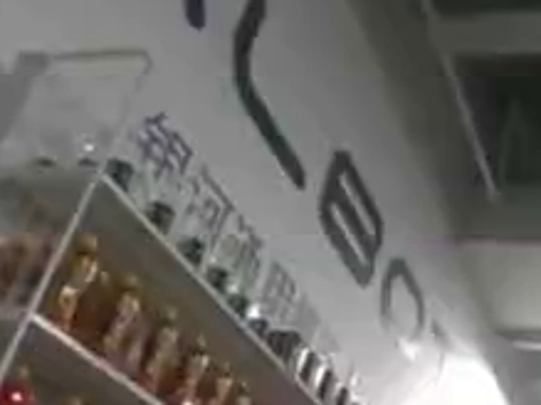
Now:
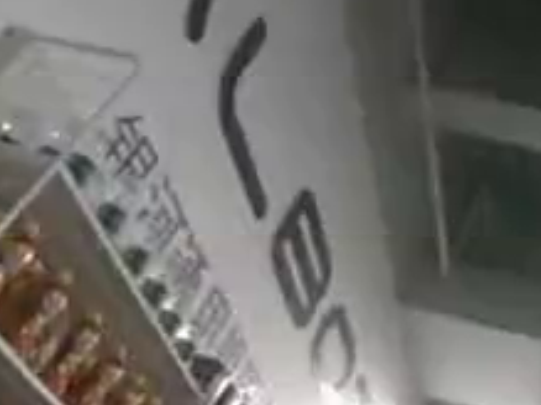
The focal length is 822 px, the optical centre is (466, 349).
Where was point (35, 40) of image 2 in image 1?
[50, 61]
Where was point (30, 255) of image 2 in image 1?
[95, 267]
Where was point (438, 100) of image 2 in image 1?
[450, 30]
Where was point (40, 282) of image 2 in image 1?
[110, 290]
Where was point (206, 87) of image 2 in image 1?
[221, 71]
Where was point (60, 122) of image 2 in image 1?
[91, 134]
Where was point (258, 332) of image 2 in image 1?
[325, 298]
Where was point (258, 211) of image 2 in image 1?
[298, 181]
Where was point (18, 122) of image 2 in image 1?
[52, 144]
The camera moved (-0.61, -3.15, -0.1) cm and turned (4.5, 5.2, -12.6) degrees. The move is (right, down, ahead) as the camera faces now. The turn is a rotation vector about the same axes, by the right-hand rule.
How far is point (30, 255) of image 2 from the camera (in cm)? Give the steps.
Match in image 1: (95, 267)
Lens distortion: small
Without the rotation = (95, 267) rotated by (-4.5, -5.2, 12.6) degrees = (27, 239)
Parallax in y = 239 − 255 = -16 px
Pixels from centre = 239 − 349 = -110 px
Depth = (focal length × move down − pixels from centre × move ahead) ÷ parallax = (822 × (-3.15) − (-110) × (-0.1)) ÷ (-16) = (-2589.3 − 11) ÷ (-16) = -2600.3 ÷ (-16) = 162.5 cm
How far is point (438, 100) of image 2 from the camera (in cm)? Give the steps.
Match in image 1: (450, 30)
Lens distortion: small
Without the rotation = (450, 30) rotated by (-4.5, -5.2, 12.6) degrees = (439, 97)
Parallax in y = 97 − 100 = -3 px, too small to triangulate
Estimated depth ≈ 393.3 cm
